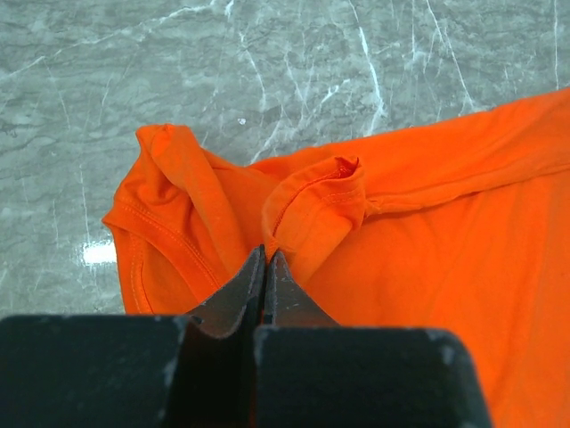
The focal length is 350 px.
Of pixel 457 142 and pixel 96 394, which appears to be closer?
pixel 96 394

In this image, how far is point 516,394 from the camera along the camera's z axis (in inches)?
13.11

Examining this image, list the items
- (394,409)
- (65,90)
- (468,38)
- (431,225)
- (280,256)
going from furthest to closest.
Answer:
(468,38) → (431,225) → (65,90) → (280,256) → (394,409)

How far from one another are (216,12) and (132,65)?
0.324 ft

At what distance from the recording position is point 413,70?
0.378m

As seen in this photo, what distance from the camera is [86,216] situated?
28.2 cm

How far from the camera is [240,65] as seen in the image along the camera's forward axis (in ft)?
1.097

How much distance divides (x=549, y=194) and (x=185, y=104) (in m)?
0.399

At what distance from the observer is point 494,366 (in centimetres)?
33.2

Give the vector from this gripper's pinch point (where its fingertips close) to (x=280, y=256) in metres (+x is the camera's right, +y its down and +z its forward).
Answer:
(0.005, -0.002, -0.014)

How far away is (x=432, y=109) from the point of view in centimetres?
37.5

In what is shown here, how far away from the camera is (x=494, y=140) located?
376 mm

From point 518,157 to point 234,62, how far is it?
321 millimetres

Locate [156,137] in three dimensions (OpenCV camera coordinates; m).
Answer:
(-0.097, -0.060, 0.264)

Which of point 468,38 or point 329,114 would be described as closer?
point 329,114

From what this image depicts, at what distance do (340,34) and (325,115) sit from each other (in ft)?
0.316

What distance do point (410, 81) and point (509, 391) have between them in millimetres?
328

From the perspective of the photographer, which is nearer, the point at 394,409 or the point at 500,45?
the point at 394,409

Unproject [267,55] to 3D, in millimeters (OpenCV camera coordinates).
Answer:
(-16, -158, 342)

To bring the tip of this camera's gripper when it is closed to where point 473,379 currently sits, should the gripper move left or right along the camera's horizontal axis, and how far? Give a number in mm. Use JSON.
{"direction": "right", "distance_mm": 23}

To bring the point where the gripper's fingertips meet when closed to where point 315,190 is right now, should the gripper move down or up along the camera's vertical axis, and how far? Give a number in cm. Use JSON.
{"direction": "up", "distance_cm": 3.4}

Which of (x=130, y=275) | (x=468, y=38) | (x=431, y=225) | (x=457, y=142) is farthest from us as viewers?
(x=468, y=38)

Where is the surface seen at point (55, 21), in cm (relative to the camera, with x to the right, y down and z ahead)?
(-20.0, -17.0, 30.3)

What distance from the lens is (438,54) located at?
390mm

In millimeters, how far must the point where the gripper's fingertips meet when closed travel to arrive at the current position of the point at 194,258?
147

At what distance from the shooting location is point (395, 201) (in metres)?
0.325

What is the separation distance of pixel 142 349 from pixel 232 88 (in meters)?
0.326
